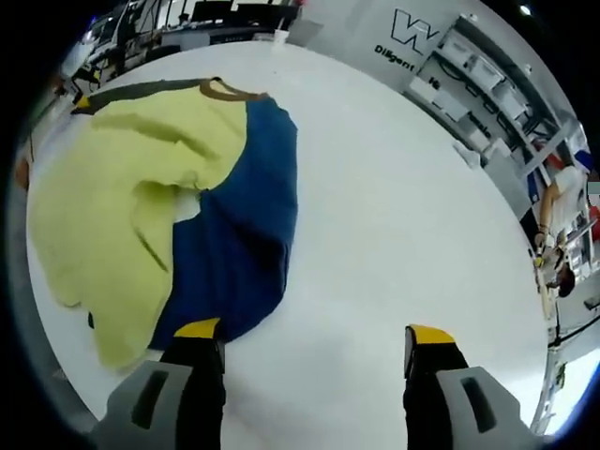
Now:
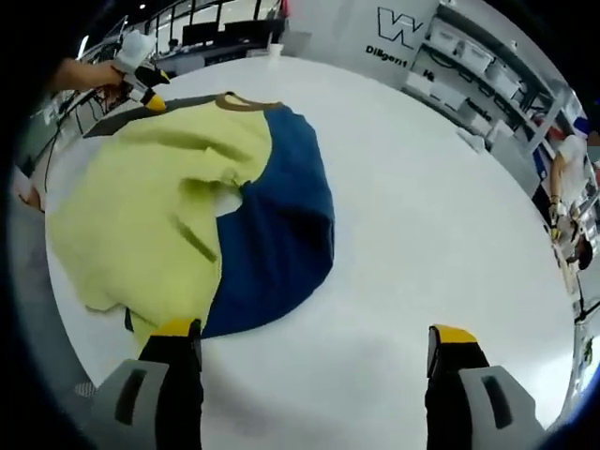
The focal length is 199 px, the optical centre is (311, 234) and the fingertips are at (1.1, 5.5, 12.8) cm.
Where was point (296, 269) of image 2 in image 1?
[245, 293]
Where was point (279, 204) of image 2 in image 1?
[235, 219]
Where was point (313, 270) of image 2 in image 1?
[263, 296]
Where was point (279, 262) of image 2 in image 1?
[229, 283]
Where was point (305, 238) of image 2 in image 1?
[255, 260]
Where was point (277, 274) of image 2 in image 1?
[226, 295]
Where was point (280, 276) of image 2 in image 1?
[229, 298]
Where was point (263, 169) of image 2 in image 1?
[229, 173]
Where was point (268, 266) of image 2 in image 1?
[217, 286]
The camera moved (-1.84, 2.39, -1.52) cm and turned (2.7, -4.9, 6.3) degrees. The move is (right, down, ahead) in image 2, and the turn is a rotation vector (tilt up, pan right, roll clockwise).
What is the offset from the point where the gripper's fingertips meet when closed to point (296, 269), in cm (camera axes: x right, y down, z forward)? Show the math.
Match in image 1: (245, 293)
Lens distortion: too large to triangulate
Depth by eye ≈ 13.9 cm
Right of the camera = (x - centre x) · depth / focal length = (296 - 311) · 13.9 / 199 = -1.0 cm
Down from the camera = (y - centre y) · depth / focal length = (269 - 234) · 13.9 / 199 = 2.4 cm
Offset = (right, down, depth) - fingertips = (-1.0, 2.4, 13.9) - (1.1, 5.5, 12.8) = (-2.1, -3.1, 1.1) cm
Between the fingers? no
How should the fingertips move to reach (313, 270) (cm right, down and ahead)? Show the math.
Match in image 1: (263, 296)
Lens distortion: too large to triangulate
Depth by eye ≈ 14.1 cm
Right of the camera = (x - centre x) · depth / focal length = (313 - 311) · 14.1 / 199 = 0.1 cm
Down from the camera = (y - centre y) · depth / focal length = (270 - 234) · 14.1 / 199 = 2.6 cm
Offset = (right, down, depth) - fingertips = (0.1, 2.6, 14.1) - (1.1, 5.5, 12.8) = (-1.0, -2.9, 1.3) cm
Between the fingers? no
